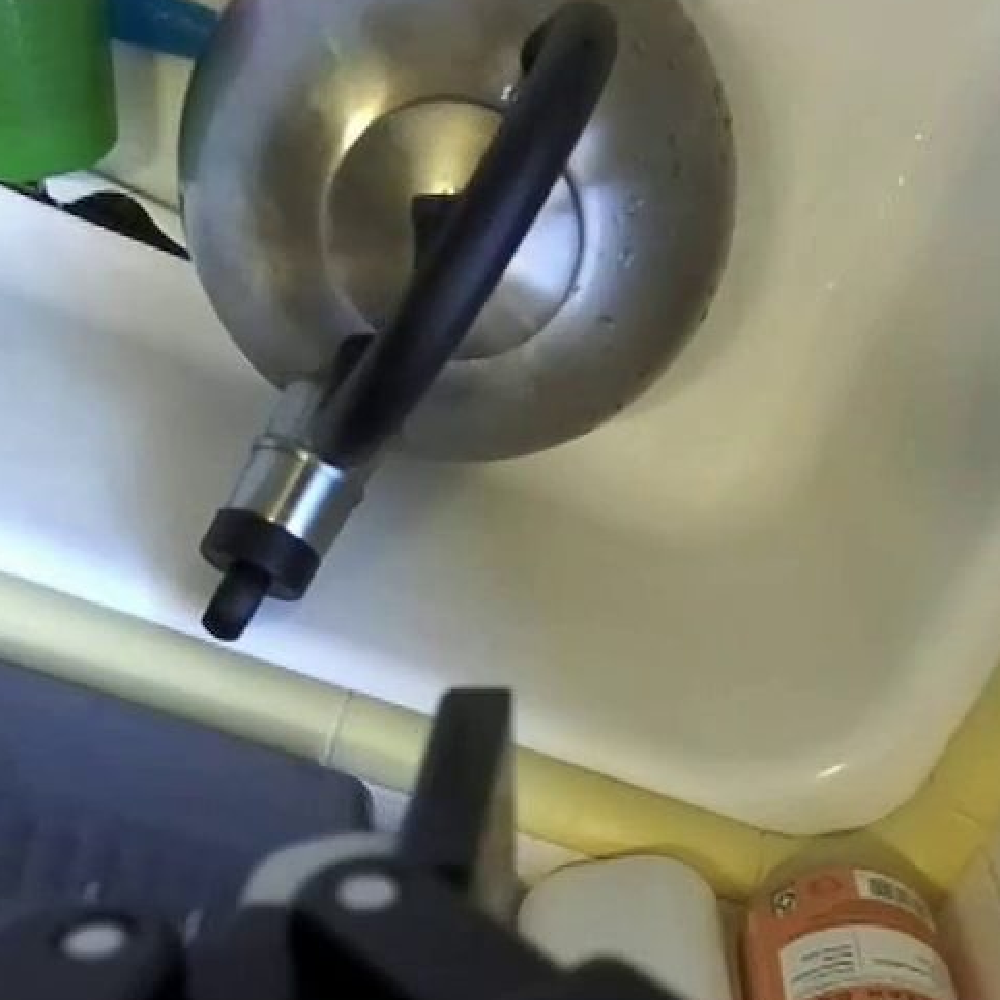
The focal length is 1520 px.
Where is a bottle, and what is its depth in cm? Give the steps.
Pixel: (864, 965)
Edges: (740, 990), (946, 955)
Size in pixels = sqrt((946 - 740)^2 + (990 - 955)^2) = 209 px
Physical size ≈ 6.5 cm
Distance = focal length * physical size / size in pixels = 1520 * 6.5 / 209 = 47.3 cm
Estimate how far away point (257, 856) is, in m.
0.460
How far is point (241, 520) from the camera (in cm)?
46.9
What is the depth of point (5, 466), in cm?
49.6
